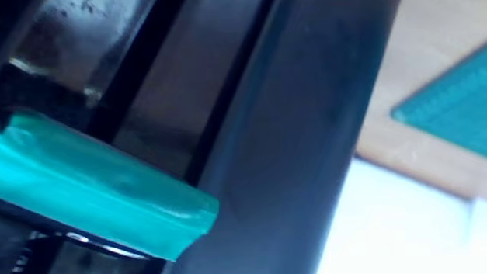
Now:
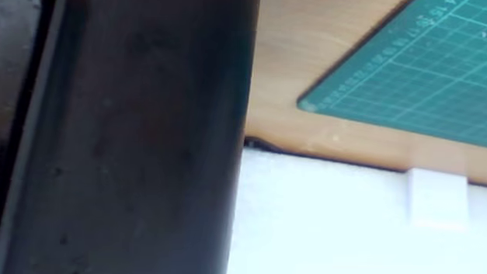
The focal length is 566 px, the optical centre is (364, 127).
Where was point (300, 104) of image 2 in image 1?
[393, 113]
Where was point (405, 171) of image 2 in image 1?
[470, 199]
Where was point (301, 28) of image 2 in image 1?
[415, 40]
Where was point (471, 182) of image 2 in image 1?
out of view
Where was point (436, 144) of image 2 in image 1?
out of view
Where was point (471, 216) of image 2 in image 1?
out of view
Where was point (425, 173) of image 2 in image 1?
out of view
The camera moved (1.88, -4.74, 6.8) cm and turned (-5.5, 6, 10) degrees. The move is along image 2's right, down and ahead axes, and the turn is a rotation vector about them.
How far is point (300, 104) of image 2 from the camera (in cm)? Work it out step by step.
In image 1: (393, 113)
Lens distortion: small
Without the rotation = (393, 113) rotated by (5.5, -6, -10) degrees = (326, 59)
Disparity in y = 59 - 104 = -45 px
Pixels from centre = 59 - 127 = -68 px
Depth = (focal length * move down - pixels from centre * move ahead) / disparity = (566 * (-4.74) - (-68) * 6.8) / (-45) = (-2682.84 - (-462.4)) / (-45) = -2220.44 / (-45) = 49.3 cm
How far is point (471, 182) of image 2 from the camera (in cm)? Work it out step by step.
In image 1: out of view, so can't triangulate
Depth: about 71.5 cm
